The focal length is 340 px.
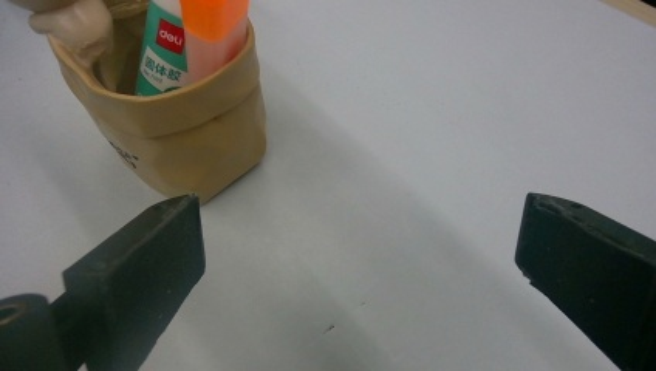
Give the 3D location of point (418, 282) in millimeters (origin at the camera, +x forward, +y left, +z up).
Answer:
(161, -44, -47)

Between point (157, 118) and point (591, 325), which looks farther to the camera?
point (157, 118)

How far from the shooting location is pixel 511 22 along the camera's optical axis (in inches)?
11.03

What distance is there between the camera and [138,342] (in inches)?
2.59

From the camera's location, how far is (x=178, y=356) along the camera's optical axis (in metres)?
0.137

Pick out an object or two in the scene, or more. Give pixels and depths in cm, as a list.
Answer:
- pouch (186,132): 12.5 cm

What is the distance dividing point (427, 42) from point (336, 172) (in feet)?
0.465

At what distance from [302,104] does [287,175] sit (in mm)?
54

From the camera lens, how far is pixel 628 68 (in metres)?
0.261

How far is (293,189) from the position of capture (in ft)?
0.595

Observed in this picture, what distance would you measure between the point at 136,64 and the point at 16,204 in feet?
0.306

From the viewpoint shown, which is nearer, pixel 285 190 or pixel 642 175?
pixel 285 190

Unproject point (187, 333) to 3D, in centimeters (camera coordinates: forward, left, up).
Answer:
(14.2, 5.9, -6.3)

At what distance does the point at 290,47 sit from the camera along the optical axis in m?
0.240

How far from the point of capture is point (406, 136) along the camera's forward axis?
20.6 cm

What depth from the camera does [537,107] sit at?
0.230 metres

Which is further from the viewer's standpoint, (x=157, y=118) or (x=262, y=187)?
(x=262, y=187)

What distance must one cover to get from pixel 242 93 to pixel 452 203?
12.5cm
